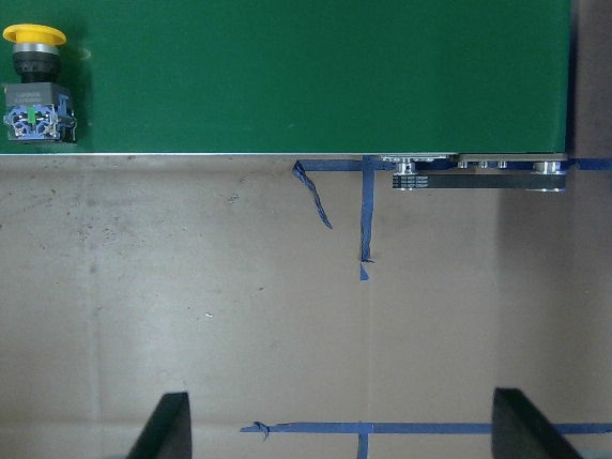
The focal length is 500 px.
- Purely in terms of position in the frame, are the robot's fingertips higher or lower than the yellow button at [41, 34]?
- Lower.
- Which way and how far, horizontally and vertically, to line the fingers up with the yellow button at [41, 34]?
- Left 19.4 cm / up 16.7 cm.
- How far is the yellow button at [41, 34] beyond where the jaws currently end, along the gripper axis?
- Roughly 20.4 cm.
